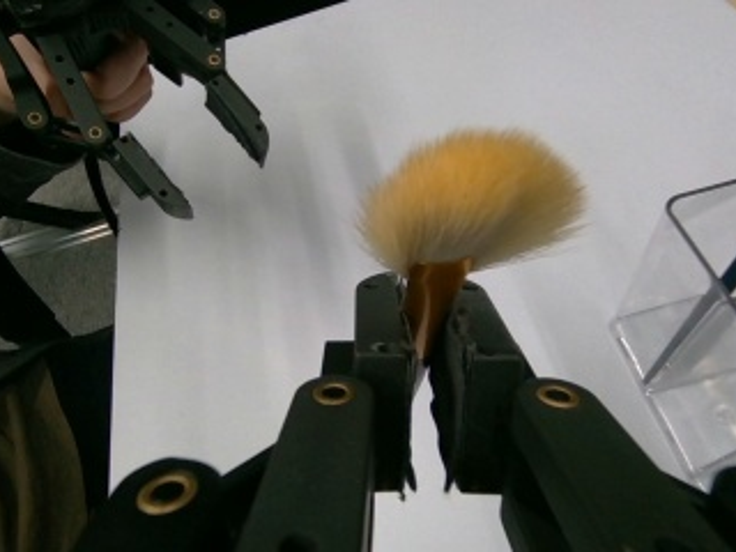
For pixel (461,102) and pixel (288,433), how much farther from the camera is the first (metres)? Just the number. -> 0.32
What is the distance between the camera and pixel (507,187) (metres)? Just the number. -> 0.08
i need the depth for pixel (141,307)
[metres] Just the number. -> 0.34
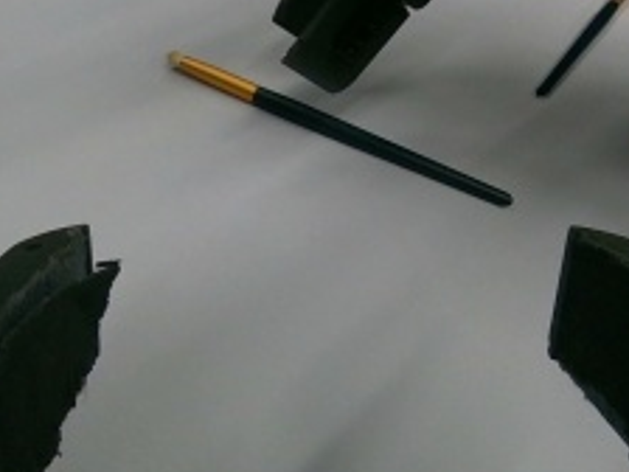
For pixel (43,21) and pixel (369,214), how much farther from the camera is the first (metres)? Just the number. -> 0.04
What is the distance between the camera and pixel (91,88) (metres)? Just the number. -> 0.25
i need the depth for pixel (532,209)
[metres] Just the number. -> 0.24
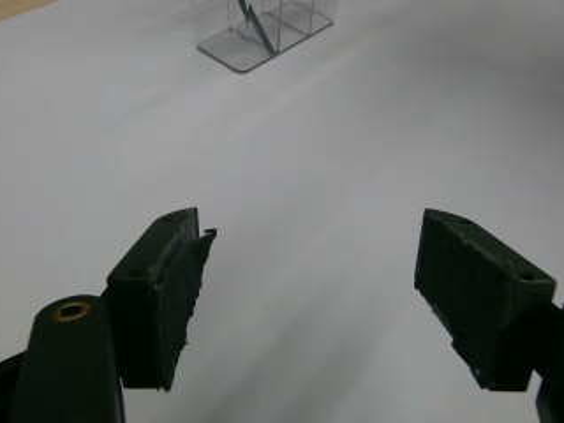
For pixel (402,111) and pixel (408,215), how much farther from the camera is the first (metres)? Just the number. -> 0.06
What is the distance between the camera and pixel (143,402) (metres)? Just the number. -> 0.17
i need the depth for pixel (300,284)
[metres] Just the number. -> 0.21
